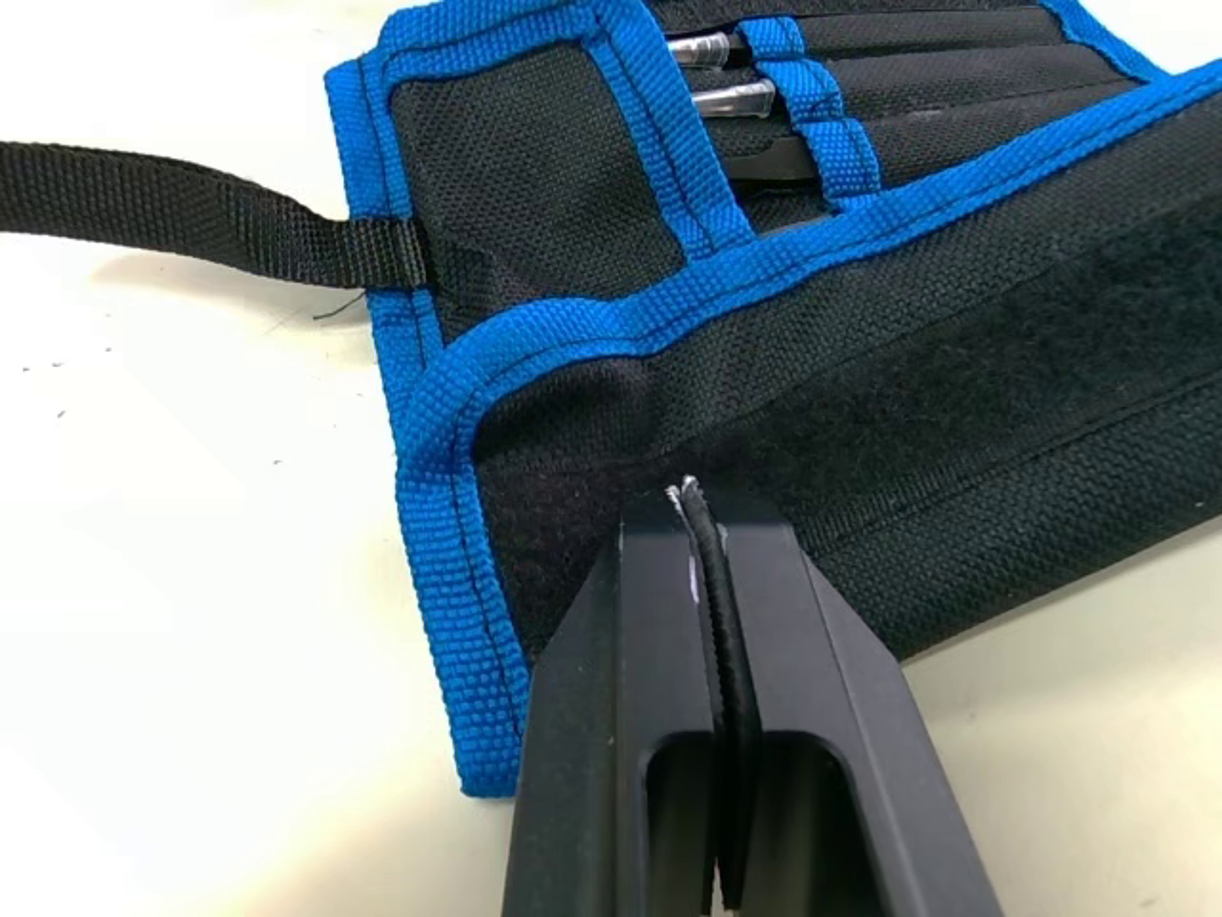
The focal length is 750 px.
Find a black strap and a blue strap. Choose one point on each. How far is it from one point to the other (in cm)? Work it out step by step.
Black strap: at (100, 195), depth ≈ 11.1 cm
Blue strap: at (837, 142), depth ≈ 12.5 cm
Gap across the image ≈ 11.7 cm
Depth gap = 12.5 - 11.1 = 1.4 cm
Straight-line distance = √(gap across the image² + depth gap²) = √(11.7² + 1.4²) = 11.8 cm
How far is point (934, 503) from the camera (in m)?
0.098
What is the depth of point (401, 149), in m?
0.121
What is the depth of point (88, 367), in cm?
11.4
